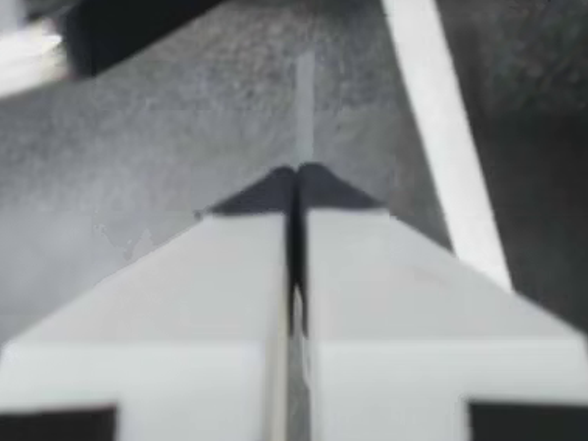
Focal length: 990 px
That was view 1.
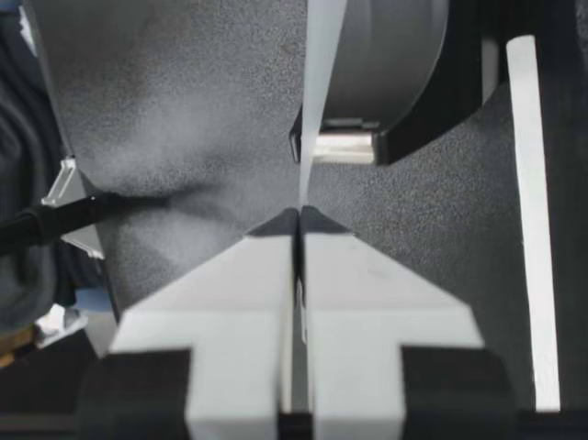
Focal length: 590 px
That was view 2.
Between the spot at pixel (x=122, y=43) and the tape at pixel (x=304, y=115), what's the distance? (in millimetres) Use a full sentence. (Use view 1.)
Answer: As the crow flies, the spot at pixel (x=122, y=43) to the tape at pixel (x=304, y=115) is 66 millimeters.
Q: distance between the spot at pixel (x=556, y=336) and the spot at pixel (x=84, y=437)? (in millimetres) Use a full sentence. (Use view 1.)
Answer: The vector from the spot at pixel (x=556, y=336) to the spot at pixel (x=84, y=437) has a length of 32 millimeters.
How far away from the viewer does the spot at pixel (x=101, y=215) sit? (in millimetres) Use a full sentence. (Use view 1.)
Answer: The camera is separated from the spot at pixel (x=101, y=215) by 239 millimeters.
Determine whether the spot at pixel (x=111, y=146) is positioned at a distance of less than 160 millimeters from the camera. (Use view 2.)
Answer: No.
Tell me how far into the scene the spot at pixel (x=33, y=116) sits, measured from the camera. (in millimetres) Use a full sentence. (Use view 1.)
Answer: The picture puts the spot at pixel (x=33, y=116) at a depth of 240 millimeters.
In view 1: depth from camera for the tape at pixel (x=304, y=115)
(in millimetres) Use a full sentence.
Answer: From where the picture was taken, the tape at pixel (x=304, y=115) is about 195 millimeters away.
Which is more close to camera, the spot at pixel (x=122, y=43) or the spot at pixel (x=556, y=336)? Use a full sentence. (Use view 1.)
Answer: Depth-wise, of the spot at pixel (x=122, y=43) and the spot at pixel (x=556, y=336), the nearer is the spot at pixel (x=556, y=336).
